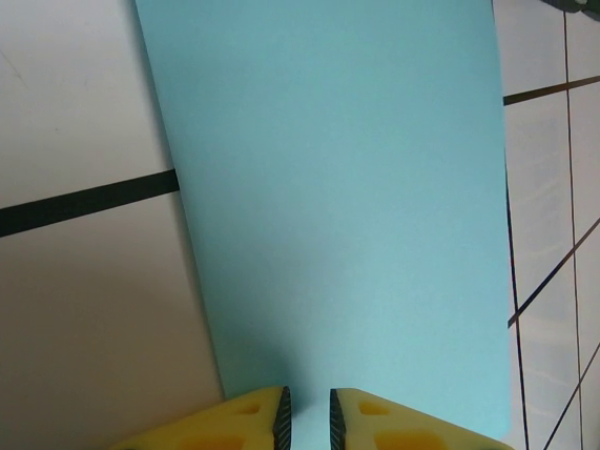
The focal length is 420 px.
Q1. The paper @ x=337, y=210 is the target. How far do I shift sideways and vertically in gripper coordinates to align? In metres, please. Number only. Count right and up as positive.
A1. 0.007, 0.034

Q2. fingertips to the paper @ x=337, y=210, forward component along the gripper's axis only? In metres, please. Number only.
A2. 0.035

